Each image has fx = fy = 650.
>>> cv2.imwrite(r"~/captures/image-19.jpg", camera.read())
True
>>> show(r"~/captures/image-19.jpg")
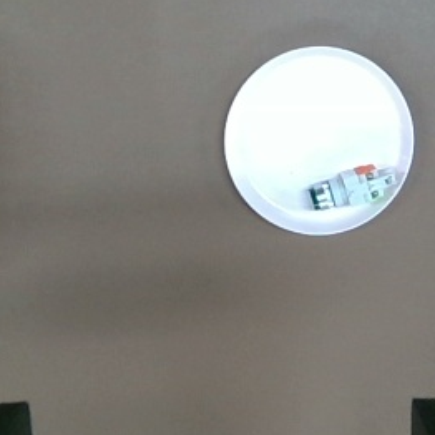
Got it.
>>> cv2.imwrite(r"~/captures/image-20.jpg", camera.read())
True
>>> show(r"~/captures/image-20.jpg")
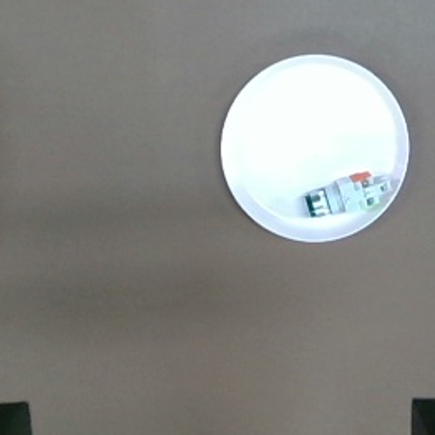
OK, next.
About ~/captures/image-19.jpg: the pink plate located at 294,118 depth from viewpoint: 0.639 m
